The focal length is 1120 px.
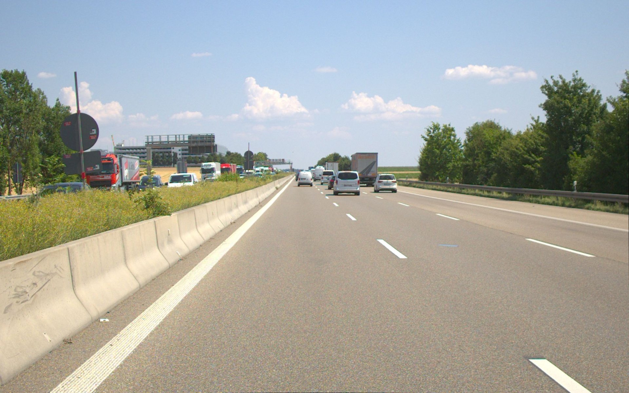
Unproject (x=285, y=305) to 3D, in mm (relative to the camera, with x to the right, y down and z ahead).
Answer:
(-323, 1337, 13359)

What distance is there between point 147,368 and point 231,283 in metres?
6.94

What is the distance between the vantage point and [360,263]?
1953 cm

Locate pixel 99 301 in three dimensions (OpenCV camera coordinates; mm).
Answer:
(-2288, 1166, 12065)

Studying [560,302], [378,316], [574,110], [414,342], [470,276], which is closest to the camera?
[414,342]

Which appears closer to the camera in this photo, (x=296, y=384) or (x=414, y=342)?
(x=296, y=384)

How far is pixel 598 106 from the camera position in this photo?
6839cm

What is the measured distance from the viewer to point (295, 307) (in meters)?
13.2

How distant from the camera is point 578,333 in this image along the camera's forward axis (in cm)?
1100

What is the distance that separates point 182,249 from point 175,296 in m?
5.75

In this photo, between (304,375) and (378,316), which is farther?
(378,316)

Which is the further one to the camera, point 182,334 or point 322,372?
point 182,334

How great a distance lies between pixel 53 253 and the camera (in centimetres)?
1058

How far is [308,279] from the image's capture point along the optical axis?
16660 mm

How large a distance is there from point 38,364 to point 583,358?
4.52m

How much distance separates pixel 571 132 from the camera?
70.4 m

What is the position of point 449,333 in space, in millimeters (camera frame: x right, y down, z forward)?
(1344, 1375, 11023)

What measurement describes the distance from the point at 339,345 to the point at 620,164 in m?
50.0

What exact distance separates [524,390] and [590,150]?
62290 millimetres

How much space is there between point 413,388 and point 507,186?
70714 millimetres

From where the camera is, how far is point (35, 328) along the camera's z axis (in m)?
9.42

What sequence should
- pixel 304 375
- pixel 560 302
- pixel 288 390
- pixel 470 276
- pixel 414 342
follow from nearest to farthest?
1. pixel 288 390
2. pixel 304 375
3. pixel 414 342
4. pixel 560 302
5. pixel 470 276

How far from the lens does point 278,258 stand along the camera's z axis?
68.6 feet
